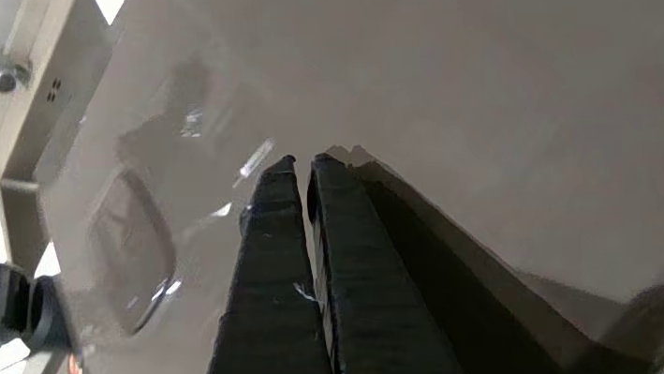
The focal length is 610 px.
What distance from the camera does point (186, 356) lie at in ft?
0.626

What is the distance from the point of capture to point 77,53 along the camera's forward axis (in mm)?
1206

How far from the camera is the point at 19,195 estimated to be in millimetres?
1257

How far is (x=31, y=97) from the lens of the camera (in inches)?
48.69

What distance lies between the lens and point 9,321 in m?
0.552
